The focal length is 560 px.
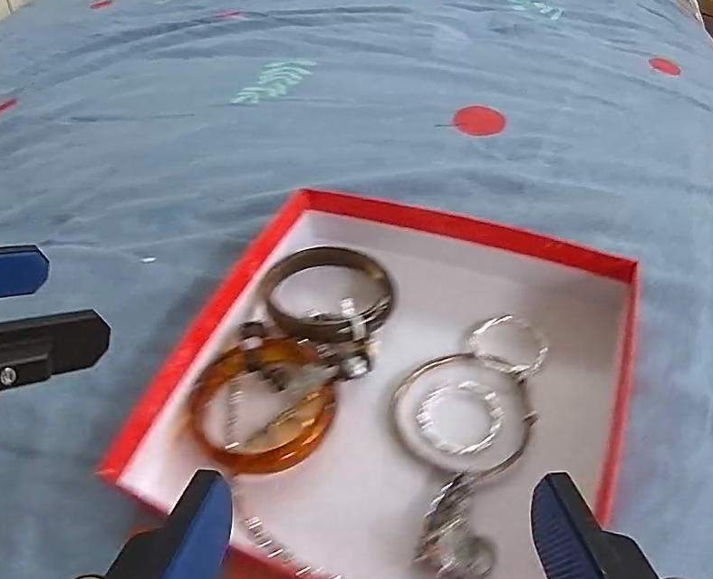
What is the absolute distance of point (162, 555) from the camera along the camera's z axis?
0.269 feet

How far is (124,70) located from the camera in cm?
56.1

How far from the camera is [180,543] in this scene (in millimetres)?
86

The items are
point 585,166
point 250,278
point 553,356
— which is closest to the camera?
point 553,356

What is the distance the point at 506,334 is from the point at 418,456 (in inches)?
3.33

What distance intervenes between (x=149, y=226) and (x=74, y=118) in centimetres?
22.7

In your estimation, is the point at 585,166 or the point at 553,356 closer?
the point at 553,356

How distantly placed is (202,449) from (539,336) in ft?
0.60

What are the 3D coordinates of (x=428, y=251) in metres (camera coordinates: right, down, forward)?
(0.042, -0.022, 0.326)

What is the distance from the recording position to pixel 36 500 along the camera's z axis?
0.766 ft

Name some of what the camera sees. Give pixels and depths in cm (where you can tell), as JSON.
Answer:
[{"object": "bed cover", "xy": [278, 153], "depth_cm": 41.8}, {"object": "amber bangle", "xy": [224, 435]}, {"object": "red box", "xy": [458, 236], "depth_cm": 31.0}, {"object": "rings", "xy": [458, 419]}, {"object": "brown bangle", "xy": [291, 272]}]

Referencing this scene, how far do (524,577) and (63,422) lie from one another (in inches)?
9.44

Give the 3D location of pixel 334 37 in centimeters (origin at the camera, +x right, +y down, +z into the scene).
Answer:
(-2.6, -28.0, 57.7)

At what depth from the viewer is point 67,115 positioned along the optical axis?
0.50 m

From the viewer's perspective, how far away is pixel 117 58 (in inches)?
23.31

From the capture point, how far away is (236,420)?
0.875 ft

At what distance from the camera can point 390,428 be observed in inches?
10.18

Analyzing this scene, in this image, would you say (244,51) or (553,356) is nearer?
(553,356)
